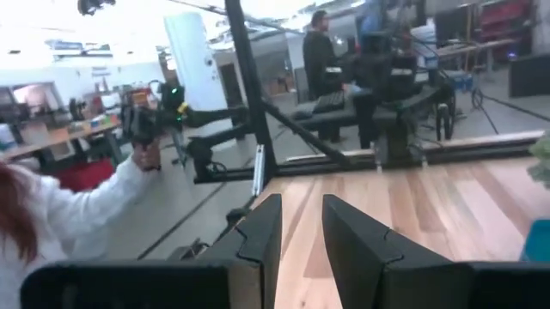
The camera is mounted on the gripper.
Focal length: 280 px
[request] Give me the range from the camera to the spot at (21,142). Reply in plain English.
[reply] Approximately 2361 millimetres.
[request] At what distance from the camera does the spot at (448,90) appear? Reply in plain English.
[reply] Approximately 835 millimetres.
[request] Let me check the distance from the spot at (310,286) to the spot at (511,178). Reply in plain English.
[reply] It comes to 469 millimetres.
[request] For the spot at (334,219) and the spot at (310,286), whose distance to the camera is larger? Reply in plain English.
[reply] Farther: the spot at (310,286)
[request] From this vantage point, how far off is the spot at (285,190)? Reply in plain English.
[reply] The spot at (285,190) sits about 730 millimetres away.
[request] which is nearer, the spot at (369,260) or the spot at (511,178)
Reply in plain English.
[reply] It looks like the spot at (369,260) is nearer.
[request] How far apart, point to point, are the spot at (334,219) and the spot at (448,90)? Reply in plain English.
[reply] 926 millimetres
